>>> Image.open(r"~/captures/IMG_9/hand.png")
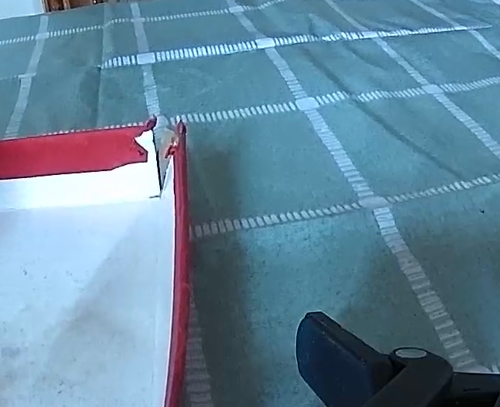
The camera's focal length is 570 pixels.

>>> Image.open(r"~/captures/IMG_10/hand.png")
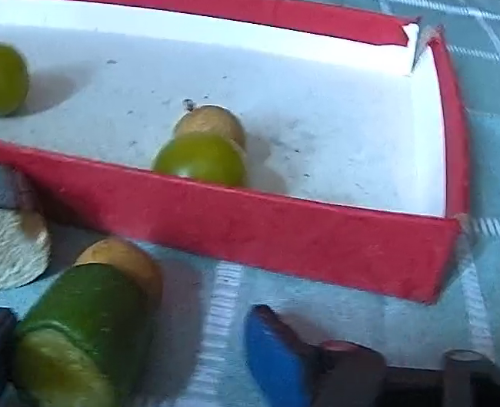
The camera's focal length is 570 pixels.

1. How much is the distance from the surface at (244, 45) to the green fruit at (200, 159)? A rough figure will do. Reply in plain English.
That's roughly 16 cm.
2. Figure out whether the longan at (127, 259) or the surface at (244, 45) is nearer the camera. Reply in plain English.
That would be the longan at (127, 259).
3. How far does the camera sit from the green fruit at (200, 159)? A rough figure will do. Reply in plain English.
Roughly 19 cm from the viewpoint.
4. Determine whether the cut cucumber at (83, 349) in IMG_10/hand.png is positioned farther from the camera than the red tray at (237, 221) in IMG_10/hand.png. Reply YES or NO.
NO.
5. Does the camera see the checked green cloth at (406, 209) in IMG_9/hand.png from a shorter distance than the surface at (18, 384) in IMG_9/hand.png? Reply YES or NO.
NO.
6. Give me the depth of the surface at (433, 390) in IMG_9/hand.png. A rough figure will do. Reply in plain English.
The camera is 8 cm from the surface at (433, 390) in IMG_9/hand.png.
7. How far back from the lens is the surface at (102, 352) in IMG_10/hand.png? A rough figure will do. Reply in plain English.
It's 13 cm away.
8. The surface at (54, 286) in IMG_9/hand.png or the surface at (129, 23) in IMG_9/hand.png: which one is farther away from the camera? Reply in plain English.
The surface at (129, 23) in IMG_9/hand.png, I'd say.
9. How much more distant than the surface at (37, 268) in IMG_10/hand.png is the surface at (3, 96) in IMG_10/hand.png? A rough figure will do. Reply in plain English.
Just about 7 cm.
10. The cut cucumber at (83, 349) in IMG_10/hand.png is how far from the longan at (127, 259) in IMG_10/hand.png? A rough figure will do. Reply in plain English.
They're about 4 cm apart.
